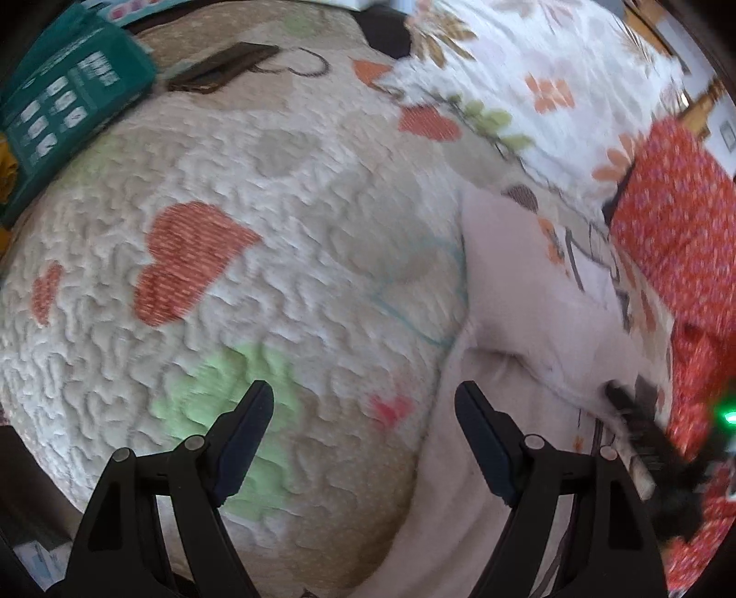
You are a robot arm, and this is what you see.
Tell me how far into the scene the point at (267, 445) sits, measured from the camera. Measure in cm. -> 13.2 centimeters
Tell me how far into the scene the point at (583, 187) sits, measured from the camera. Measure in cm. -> 31.3 centimeters
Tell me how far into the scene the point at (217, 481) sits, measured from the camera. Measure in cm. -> 5.8 centimeters
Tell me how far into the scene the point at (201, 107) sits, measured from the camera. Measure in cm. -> 19.2 centimeters
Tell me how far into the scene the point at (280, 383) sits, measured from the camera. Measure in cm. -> 14.7 centimeters
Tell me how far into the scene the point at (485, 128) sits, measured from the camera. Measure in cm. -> 30.6 centimeters
